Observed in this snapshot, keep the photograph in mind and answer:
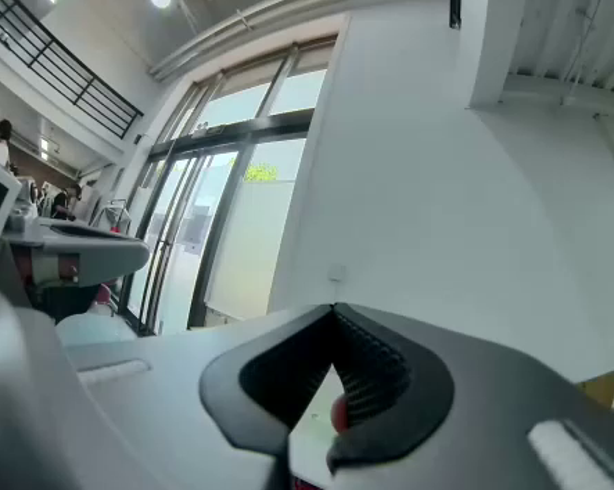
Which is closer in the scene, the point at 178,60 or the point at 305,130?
the point at 305,130

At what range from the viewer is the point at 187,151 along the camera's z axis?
2.678m

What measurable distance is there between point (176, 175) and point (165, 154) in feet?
2.506

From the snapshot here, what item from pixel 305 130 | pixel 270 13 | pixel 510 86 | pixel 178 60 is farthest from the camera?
pixel 178 60

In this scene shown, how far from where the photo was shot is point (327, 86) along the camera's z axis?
1.454 meters

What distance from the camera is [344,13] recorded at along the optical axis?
68.24 inches

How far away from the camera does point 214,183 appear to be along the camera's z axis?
2264mm

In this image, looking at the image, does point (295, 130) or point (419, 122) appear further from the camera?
point (295, 130)

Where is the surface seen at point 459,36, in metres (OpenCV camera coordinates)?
(1.346, -1.821, 0.981)

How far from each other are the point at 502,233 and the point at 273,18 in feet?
13.564

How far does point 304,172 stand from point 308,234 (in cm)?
43.2

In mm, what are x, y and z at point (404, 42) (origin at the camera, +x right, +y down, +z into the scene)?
(861, -1840, 1225)

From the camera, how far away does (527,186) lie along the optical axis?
72.7 cm

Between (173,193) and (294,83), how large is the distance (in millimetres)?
2182

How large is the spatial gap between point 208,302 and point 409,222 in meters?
1.846

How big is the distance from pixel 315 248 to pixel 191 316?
1475 millimetres

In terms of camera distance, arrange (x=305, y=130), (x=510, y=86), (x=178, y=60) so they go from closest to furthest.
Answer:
1. (x=510, y=86)
2. (x=305, y=130)
3. (x=178, y=60)

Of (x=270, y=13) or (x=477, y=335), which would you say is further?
(x=270, y=13)

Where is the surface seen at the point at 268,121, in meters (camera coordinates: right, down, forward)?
(-0.452, -1.311, 1.994)

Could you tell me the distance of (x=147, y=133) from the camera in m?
3.221

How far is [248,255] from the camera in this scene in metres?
1.822

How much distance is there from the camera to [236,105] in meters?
2.632

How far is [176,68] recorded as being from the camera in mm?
3359
